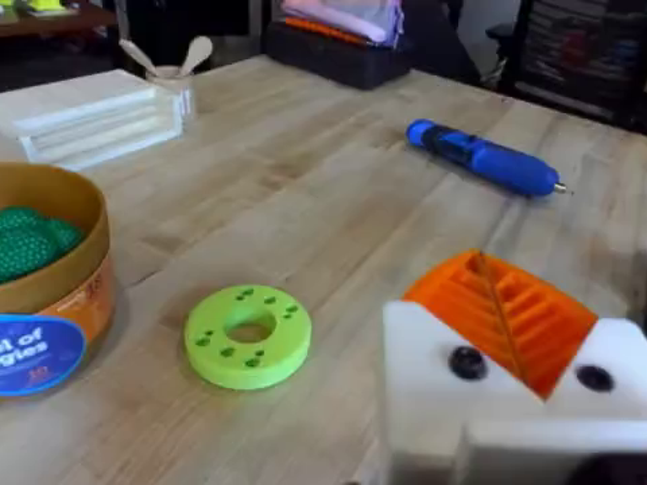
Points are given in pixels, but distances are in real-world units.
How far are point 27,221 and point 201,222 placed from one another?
19.8 cm

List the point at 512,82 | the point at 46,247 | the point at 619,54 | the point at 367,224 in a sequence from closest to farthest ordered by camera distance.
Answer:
1. the point at 46,247
2. the point at 367,224
3. the point at 619,54
4. the point at 512,82

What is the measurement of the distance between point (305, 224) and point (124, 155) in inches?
9.50

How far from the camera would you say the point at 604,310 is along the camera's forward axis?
1.420 ft

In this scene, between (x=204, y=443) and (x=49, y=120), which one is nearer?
(x=204, y=443)

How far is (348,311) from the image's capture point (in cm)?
40.4

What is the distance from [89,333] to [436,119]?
0.613m

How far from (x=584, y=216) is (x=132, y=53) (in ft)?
1.883

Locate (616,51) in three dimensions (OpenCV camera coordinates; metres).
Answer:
(0.944, -0.614, 1.524)

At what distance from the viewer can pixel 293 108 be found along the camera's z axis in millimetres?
750

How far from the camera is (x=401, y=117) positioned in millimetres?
764

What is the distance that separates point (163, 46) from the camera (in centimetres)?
237.9

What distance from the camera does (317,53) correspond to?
33.87 inches

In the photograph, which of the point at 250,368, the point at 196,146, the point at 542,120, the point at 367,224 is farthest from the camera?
the point at 542,120

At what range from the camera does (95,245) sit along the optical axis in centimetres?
30.0

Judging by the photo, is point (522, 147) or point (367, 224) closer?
point (367, 224)

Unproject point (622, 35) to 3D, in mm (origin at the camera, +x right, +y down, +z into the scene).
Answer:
(947, -657, 1501)

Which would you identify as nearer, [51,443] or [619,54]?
[51,443]

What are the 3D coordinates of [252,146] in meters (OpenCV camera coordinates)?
(-0.089, -0.123, 0.635)

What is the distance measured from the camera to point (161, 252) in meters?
0.446

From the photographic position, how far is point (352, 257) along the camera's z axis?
463mm

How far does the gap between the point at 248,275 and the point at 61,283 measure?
0.168 metres

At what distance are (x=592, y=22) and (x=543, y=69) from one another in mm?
201
